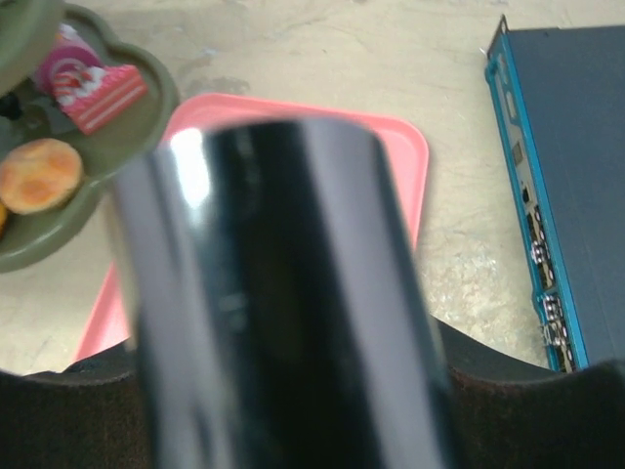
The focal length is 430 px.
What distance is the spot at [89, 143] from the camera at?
14.6 inches.

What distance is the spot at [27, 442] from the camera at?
1.8 inches.

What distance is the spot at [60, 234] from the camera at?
13.1 inches.

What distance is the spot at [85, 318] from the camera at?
12.4 inches.

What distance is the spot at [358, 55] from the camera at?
15.7 inches.

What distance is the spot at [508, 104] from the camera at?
13.1 inches.

